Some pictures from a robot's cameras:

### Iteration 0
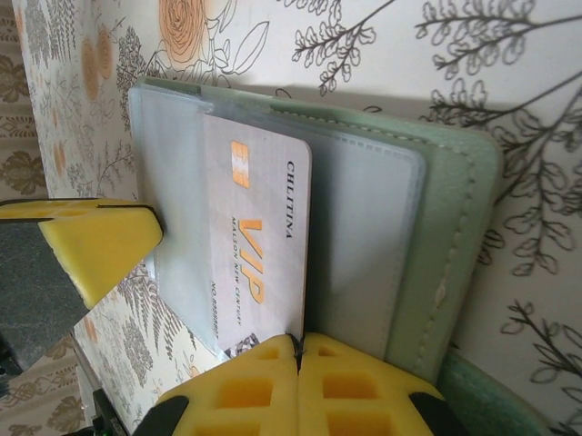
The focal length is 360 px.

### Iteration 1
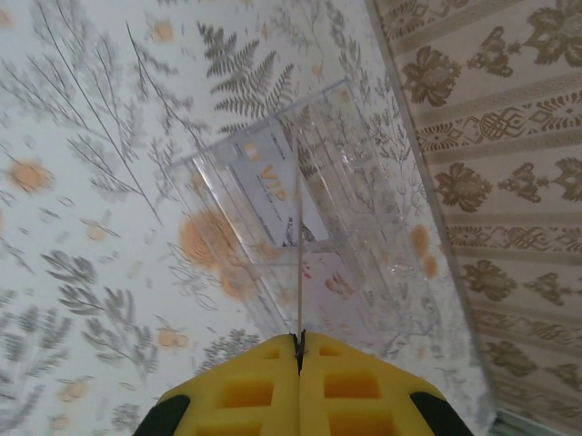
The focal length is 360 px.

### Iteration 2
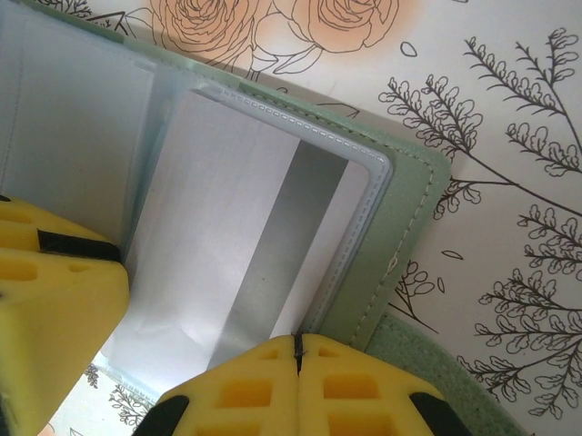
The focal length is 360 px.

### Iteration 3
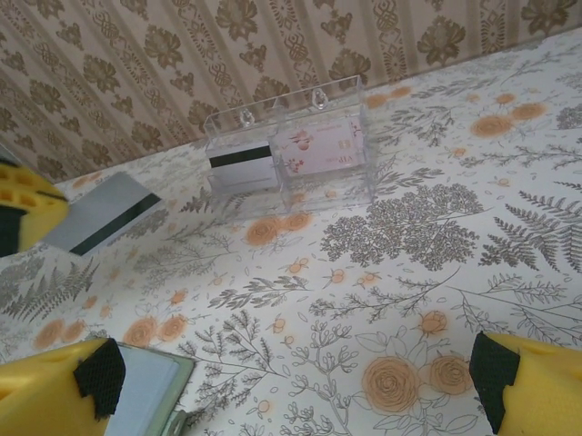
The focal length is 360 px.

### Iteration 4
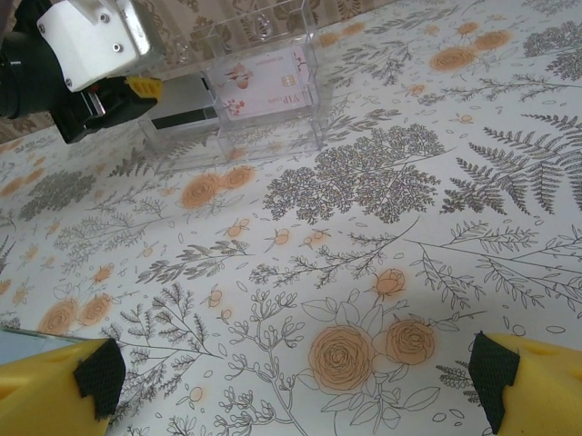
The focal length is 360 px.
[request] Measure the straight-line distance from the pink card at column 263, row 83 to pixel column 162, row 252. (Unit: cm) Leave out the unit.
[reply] 18.2
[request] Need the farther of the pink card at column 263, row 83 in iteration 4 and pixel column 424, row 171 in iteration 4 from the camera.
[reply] pink card at column 263, row 83 in iteration 4
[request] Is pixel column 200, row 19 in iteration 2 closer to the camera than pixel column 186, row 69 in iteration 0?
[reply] yep
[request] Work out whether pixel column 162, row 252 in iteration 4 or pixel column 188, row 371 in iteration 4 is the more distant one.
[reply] pixel column 162, row 252 in iteration 4
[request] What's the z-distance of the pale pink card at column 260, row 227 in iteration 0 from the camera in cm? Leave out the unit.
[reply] 9.3
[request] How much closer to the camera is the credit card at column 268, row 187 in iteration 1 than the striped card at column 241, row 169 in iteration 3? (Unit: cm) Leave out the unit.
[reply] 12.9
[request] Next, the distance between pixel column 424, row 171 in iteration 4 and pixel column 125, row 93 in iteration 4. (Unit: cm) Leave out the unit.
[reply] 25.5
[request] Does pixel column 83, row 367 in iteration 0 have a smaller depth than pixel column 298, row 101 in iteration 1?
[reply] nope
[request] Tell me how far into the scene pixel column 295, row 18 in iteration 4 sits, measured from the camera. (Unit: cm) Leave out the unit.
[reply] 51.8
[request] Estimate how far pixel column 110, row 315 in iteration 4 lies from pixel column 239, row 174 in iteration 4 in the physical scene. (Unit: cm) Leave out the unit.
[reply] 17.1
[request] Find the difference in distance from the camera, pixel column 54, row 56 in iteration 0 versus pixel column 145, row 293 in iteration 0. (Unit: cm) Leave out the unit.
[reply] 9.6
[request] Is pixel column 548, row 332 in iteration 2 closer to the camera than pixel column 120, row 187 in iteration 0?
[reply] yep
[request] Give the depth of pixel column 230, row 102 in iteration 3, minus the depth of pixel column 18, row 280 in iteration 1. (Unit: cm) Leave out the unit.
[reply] 44.1
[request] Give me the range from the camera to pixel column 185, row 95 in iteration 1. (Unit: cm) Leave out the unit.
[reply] 26.3
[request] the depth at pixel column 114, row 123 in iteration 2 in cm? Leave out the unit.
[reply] 10.7
